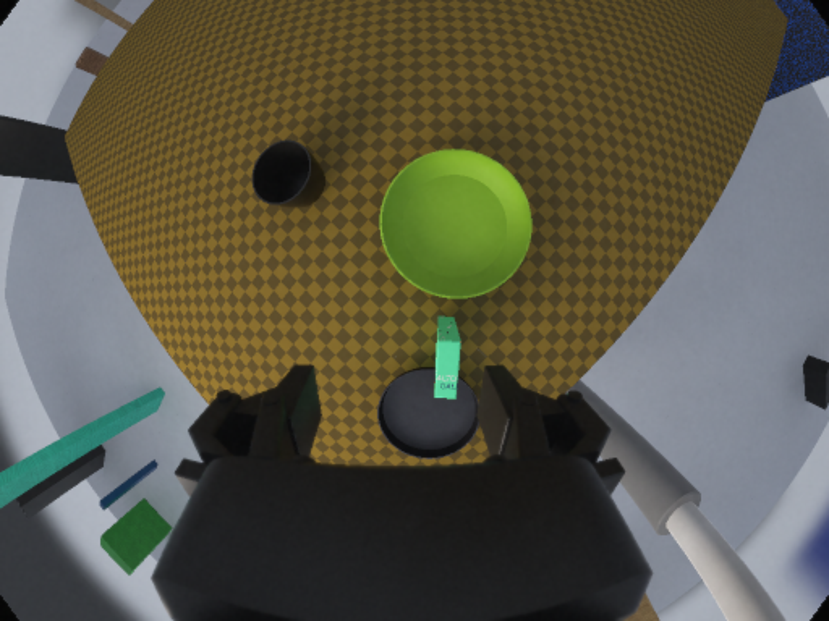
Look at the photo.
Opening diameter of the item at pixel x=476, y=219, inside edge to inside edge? 4.6 inches
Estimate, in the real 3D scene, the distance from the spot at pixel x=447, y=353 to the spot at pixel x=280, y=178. 8.8 inches
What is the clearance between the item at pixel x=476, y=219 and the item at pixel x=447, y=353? 0.8 inches
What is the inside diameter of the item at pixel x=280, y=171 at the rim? 2.1 inches
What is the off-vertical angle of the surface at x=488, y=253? 89°
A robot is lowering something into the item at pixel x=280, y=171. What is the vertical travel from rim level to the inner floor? 1.7 inches
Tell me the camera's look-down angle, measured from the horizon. 80°
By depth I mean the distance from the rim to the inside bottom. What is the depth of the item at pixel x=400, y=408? 0.5 inches
